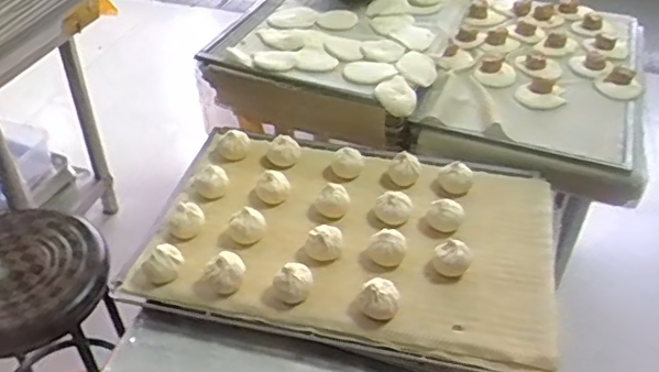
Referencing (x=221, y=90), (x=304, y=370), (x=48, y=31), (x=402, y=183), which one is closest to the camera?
(x=304, y=370)

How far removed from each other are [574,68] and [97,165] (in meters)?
1.383

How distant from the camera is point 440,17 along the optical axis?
1.471 metres

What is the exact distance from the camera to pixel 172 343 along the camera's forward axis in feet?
2.944

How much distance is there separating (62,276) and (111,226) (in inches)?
42.38

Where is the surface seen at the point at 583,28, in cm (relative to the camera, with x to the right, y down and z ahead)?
(61.3, -38.1, 155.7)

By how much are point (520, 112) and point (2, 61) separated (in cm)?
115.9

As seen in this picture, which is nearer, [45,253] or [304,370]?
[304,370]

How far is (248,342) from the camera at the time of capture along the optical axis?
0.904m

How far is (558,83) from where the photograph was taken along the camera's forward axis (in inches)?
53.96

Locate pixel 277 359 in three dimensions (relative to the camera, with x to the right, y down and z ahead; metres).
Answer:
(-0.071, 0.238, 0.896)

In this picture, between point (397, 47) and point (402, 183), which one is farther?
point (397, 47)

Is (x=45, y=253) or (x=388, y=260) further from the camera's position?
(x=45, y=253)

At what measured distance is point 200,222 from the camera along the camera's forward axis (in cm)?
98.4

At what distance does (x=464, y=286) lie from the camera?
36.87 inches

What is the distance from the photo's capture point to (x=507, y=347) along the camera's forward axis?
852 millimetres

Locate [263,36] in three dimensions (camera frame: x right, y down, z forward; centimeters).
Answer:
(-13.6, -30.6, 133.1)

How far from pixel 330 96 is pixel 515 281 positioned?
1.553 feet

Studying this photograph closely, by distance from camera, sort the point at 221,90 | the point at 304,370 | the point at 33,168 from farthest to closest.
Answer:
the point at 33,168
the point at 221,90
the point at 304,370

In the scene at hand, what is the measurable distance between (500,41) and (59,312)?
1.075 m

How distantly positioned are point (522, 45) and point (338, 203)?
70.6 centimetres

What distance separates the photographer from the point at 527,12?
5.223 feet

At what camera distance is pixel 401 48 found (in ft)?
4.323
